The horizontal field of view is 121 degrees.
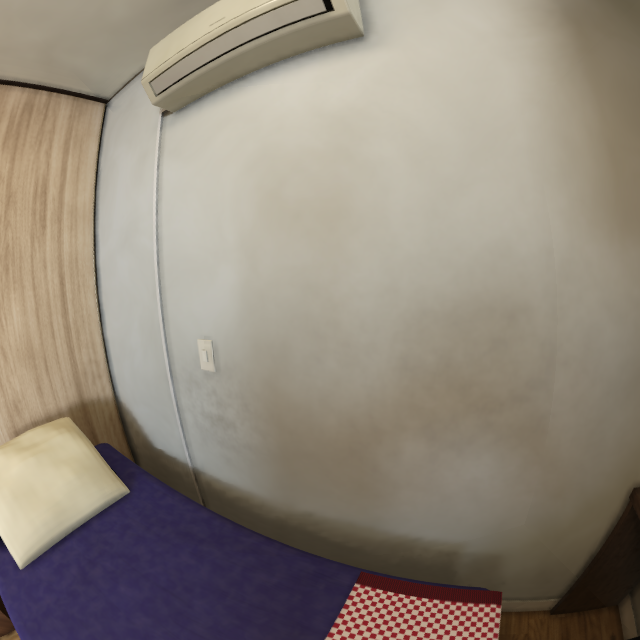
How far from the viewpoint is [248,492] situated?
1124mm

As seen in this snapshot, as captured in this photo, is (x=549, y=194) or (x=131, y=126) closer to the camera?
(x=549, y=194)

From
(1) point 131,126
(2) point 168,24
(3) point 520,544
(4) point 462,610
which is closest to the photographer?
(4) point 462,610

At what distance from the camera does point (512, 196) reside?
56.3 centimetres

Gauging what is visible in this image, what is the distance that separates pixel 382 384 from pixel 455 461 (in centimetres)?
31.6

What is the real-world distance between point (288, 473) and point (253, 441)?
0.175 metres

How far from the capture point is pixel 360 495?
883mm

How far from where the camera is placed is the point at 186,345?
1.103 m

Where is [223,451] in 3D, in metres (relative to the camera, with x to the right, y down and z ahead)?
(-0.401, 0.546, 1.132)

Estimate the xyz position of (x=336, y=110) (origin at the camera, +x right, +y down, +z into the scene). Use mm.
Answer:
(46, -580, 697)

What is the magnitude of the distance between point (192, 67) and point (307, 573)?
5.346ft

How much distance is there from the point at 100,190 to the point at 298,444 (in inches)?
65.81

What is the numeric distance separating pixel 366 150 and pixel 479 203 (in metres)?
0.314

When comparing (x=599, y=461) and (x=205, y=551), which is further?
(x=205, y=551)

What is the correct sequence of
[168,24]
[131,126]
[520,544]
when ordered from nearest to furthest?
[520,544], [168,24], [131,126]

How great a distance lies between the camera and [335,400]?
33.75 inches

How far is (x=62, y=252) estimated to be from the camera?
116.7 cm

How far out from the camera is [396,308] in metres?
0.736

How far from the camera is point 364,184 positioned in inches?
28.00

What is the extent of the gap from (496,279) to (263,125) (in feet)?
2.626

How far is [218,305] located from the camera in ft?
3.244

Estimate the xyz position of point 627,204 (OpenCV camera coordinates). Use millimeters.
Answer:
(747, -281, 420)
